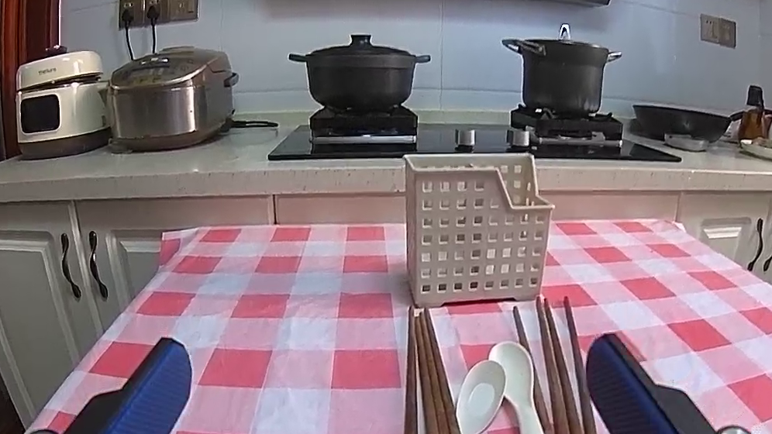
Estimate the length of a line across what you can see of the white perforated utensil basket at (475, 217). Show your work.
Actual span ≈ 14.9 cm
Edge pixels: (406, 230), (549, 229)
Span in pixels = √((549 - 406)² + (230 - 229)²) = 143 px
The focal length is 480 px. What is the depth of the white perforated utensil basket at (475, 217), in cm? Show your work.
Depth = focal length · actual span / span in pixels = 480 · 14.9 / 143 = 50.0 cm
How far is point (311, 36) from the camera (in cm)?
123.4
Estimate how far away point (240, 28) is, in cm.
121.1
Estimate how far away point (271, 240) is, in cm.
69.4
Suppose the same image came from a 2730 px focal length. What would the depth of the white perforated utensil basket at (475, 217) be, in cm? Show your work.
Depth = focal length · actual span / span in pixels = 2730 · 14.9 / 143 = 284.5 cm
